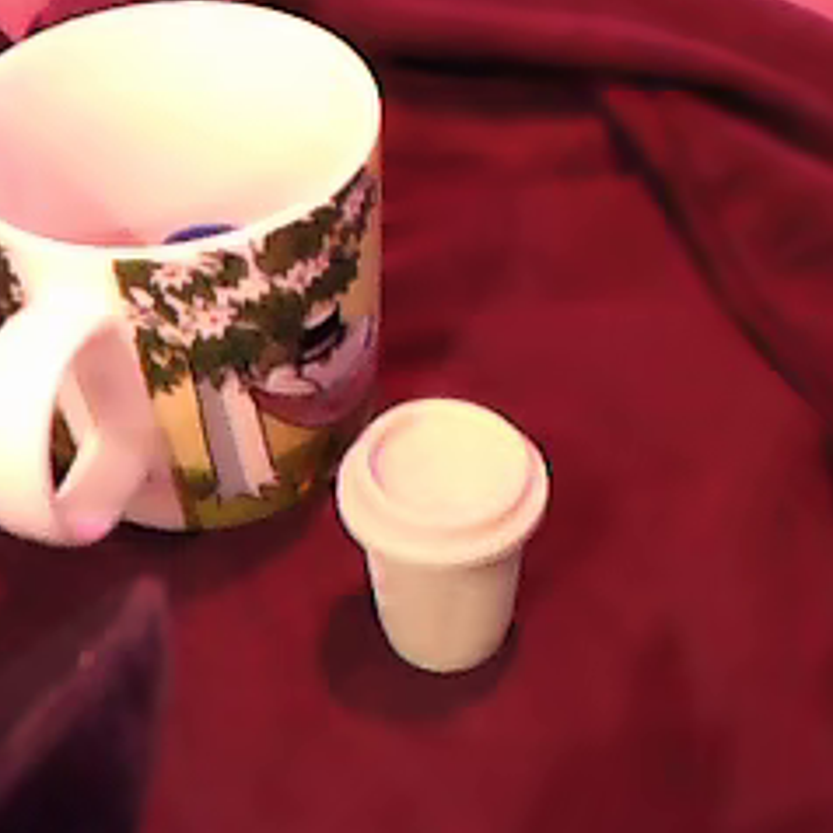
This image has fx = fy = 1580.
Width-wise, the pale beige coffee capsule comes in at 1.3 inches.
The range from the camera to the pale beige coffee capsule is 10.8 inches.
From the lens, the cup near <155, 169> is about 13.5 inches away.
